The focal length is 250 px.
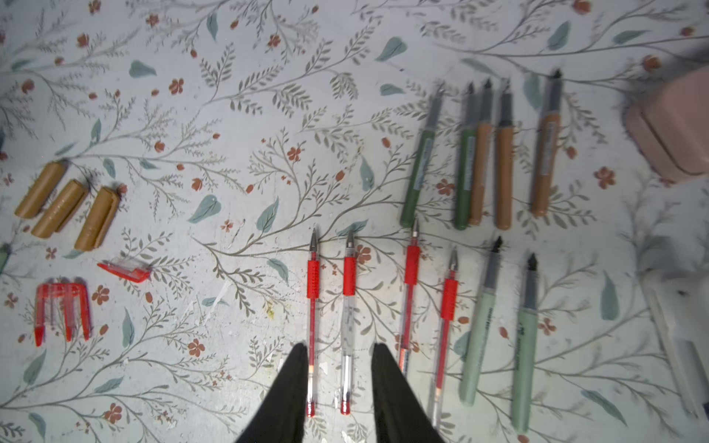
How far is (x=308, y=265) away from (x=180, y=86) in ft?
0.711

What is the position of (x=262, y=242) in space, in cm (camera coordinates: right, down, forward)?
(-7.3, 2.1, 22.3)

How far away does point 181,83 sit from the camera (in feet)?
0.830

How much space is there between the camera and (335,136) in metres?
0.231

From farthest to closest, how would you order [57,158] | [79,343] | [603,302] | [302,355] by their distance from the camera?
[57,158] > [79,343] > [603,302] > [302,355]

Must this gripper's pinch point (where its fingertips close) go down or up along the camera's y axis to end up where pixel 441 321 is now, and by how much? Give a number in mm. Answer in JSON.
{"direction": "down", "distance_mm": 28}

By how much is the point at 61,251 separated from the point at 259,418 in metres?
0.309

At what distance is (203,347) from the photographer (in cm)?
21.5

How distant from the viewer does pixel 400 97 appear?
0.231 m

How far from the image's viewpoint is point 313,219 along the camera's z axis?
0.222 meters

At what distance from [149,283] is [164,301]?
0.021 m

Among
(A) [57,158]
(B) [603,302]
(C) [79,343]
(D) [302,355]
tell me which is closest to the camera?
(D) [302,355]

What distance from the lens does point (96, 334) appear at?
8.86 inches

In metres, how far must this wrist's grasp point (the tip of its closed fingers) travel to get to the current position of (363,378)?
0.129

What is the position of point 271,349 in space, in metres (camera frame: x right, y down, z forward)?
(-0.061, 0.104, 0.210)

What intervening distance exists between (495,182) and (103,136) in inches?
15.00

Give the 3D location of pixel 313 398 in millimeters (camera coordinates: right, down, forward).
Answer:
(-24, 137, 202)

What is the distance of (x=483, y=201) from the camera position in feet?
0.693

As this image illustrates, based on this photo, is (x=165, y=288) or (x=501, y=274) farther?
(x=165, y=288)

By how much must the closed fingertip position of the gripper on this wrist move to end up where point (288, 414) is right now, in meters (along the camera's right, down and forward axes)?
(-0.015, -0.003, -0.031)

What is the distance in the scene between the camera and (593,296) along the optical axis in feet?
0.636

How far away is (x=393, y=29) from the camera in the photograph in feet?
0.791

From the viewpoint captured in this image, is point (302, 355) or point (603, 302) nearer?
point (302, 355)

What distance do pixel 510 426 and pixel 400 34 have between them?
325 millimetres

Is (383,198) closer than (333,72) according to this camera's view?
Yes

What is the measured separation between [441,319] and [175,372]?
23.1 centimetres

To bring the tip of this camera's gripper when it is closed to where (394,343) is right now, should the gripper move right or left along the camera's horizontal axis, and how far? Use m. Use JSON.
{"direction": "right", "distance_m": 0.041}
